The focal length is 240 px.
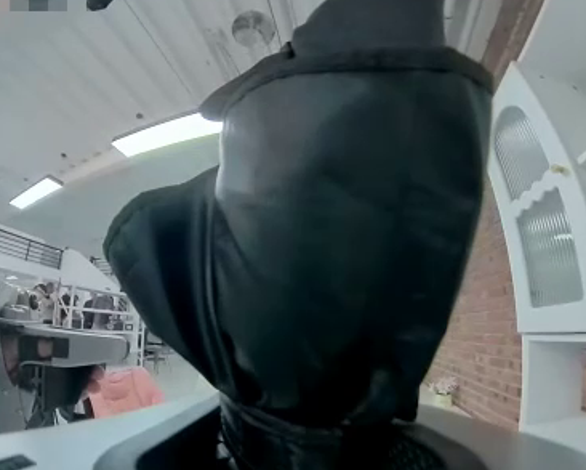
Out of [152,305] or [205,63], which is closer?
[152,305]

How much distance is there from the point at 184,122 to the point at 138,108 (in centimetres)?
64.3

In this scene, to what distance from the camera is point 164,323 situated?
2.47 inches

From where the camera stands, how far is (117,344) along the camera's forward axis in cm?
19.3

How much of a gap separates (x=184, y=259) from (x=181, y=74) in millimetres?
2083

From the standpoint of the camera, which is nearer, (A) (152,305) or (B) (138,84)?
(A) (152,305)

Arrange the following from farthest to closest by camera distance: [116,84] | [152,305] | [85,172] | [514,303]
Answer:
[85,172]
[116,84]
[514,303]
[152,305]

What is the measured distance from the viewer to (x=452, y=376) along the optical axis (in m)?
1.308

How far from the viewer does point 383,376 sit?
57 mm

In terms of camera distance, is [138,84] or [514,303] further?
[138,84]

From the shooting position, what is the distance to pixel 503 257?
92.9 cm

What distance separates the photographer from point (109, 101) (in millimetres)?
1641

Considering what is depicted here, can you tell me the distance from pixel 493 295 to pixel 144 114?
274.3 cm

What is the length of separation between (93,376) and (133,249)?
9.70 inches

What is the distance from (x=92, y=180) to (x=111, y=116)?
1.057 meters

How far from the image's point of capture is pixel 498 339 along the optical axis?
2.938 ft

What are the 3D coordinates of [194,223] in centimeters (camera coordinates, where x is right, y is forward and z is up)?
(-2.8, 6.7, 0.4)

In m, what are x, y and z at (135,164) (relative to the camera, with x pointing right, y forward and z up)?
(-1.654, 2.317, 0.796)

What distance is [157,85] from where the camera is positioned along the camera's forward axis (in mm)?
1623

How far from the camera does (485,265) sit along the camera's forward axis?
1.075m

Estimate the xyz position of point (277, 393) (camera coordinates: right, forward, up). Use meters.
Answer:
(-0.004, 0.059, -0.044)

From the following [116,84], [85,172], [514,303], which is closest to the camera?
[514,303]

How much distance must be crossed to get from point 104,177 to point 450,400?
3.815 m
